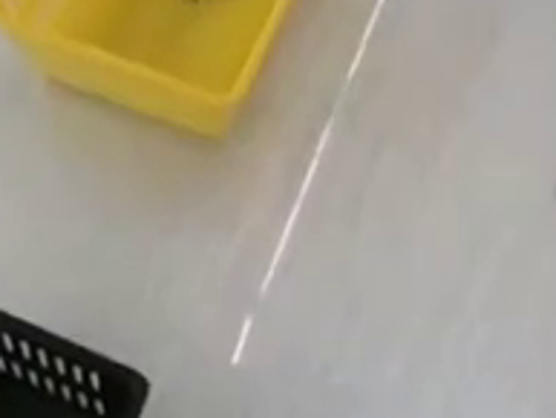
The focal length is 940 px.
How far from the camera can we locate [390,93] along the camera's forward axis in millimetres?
414

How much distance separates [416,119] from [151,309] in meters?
0.139

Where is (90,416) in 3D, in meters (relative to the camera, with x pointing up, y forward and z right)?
(-0.078, 0.343, -0.071)

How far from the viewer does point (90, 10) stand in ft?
1.385

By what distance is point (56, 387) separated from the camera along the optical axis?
1.104 feet

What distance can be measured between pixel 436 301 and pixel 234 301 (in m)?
0.081

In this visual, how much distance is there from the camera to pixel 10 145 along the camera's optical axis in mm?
399

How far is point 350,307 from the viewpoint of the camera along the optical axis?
1.226 feet

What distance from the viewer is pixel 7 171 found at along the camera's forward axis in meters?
0.395

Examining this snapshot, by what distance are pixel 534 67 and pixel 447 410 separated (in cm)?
15.8

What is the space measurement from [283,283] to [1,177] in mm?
127

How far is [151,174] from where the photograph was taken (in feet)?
1.298

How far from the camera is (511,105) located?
41.2cm

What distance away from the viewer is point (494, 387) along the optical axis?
1.186 ft

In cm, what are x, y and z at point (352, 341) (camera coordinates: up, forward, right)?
(-5.3, 36.8, 2.9)

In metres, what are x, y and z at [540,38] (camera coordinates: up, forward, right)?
(0.072, 0.426, 0.114)

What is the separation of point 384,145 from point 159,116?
0.311ft
